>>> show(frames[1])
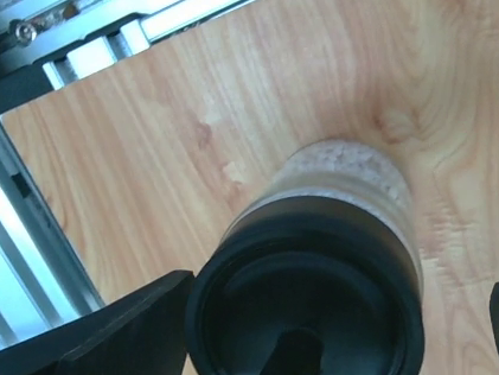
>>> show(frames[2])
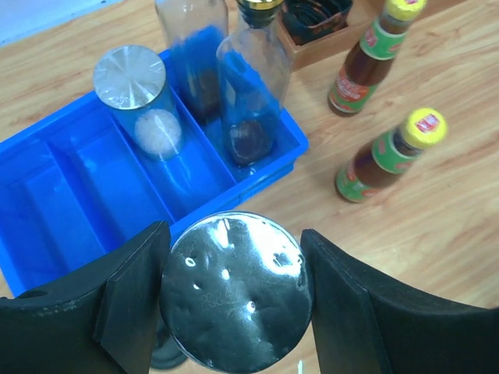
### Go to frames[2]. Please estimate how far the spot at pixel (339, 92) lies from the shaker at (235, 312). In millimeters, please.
390

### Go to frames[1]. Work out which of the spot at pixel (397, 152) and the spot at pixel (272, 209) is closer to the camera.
spot at pixel (272, 209)

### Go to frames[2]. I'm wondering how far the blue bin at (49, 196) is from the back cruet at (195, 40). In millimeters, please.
293

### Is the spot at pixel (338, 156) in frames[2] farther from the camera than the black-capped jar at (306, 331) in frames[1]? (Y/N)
Y

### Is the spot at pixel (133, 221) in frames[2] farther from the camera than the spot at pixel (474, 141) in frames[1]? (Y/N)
Y

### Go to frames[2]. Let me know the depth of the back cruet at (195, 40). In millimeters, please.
306

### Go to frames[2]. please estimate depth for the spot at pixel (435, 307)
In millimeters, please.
63

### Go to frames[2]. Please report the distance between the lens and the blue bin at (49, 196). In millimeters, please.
437

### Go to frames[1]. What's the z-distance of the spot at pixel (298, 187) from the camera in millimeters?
150

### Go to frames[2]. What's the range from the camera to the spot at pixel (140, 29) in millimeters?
509

